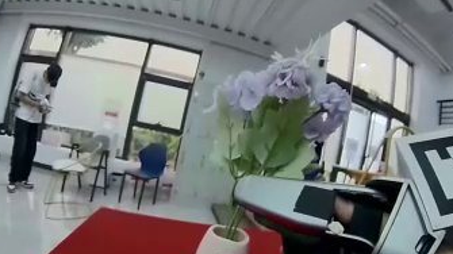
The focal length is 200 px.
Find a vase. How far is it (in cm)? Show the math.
Pixel: (225, 241)
Opposite edges: (201, 244), (249, 238)
Size in the image = sqrt((249 - 201)^2 + (244 - 238)^2) = 48 px
Actual size: about 4.3 cm
Distance from the camera = focal length * actual size / size in the image = 200 * 4.3 / 48 = 17.9 cm
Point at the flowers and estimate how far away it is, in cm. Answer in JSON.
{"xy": [279, 91], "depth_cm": 15.0}
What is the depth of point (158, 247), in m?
0.34
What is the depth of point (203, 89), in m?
2.82
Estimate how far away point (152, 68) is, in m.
3.26
